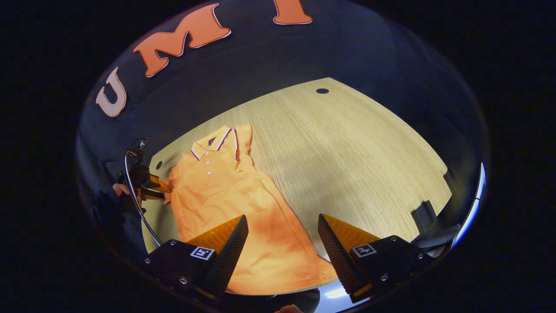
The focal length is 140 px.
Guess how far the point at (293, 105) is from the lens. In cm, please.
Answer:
47
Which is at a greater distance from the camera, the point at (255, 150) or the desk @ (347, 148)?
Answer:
point at (255, 150)
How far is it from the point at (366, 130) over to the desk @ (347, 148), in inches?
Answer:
4
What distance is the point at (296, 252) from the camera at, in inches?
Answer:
8
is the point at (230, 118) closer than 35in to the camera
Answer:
Yes.
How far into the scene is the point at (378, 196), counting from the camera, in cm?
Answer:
22
